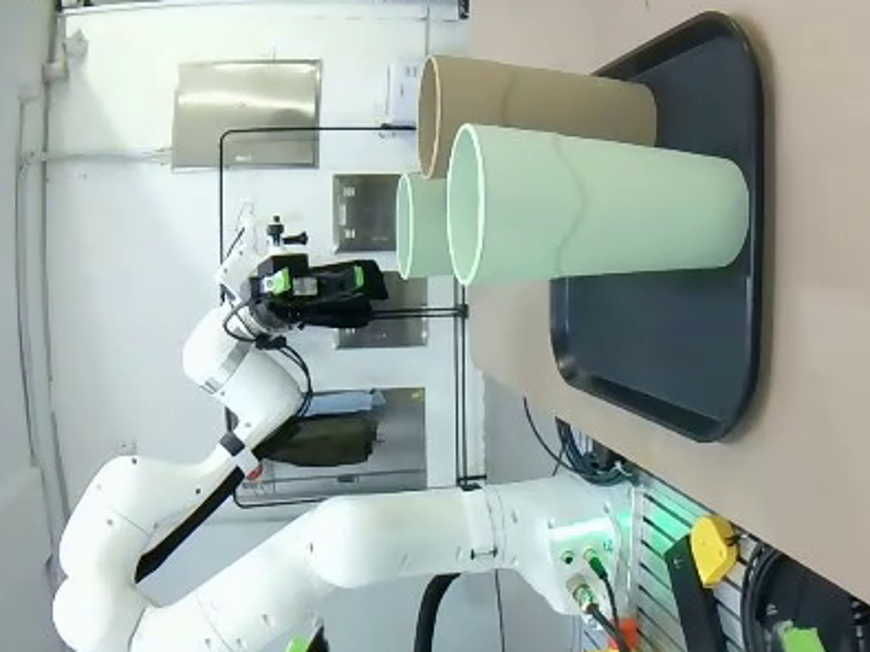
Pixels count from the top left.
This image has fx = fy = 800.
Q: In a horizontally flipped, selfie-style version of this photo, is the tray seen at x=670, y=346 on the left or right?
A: left
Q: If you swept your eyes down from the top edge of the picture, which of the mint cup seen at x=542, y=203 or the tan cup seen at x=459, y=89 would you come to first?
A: the tan cup
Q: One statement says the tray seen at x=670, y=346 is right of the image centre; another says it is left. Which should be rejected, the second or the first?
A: the second
